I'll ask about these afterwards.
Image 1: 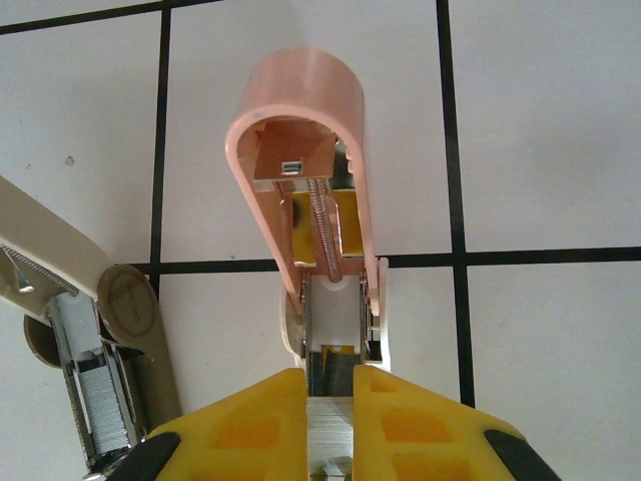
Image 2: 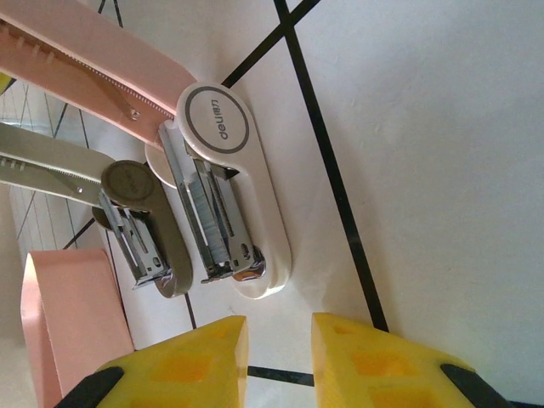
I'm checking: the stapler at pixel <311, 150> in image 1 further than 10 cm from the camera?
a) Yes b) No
b) No
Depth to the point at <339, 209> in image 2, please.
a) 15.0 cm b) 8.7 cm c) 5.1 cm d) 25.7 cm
b) 8.7 cm
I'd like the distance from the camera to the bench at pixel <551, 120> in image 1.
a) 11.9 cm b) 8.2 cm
a) 11.9 cm
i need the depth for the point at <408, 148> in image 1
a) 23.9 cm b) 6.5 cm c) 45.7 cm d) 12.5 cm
d) 12.5 cm
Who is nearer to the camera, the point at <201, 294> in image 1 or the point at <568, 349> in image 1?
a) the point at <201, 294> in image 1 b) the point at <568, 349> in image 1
b) the point at <568, 349> in image 1
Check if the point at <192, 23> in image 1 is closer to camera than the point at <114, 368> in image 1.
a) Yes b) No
b) No
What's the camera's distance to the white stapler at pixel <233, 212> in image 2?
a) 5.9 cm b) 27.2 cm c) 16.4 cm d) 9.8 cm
d) 9.8 cm
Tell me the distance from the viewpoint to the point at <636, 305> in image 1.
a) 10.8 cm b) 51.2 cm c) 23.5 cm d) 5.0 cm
a) 10.8 cm
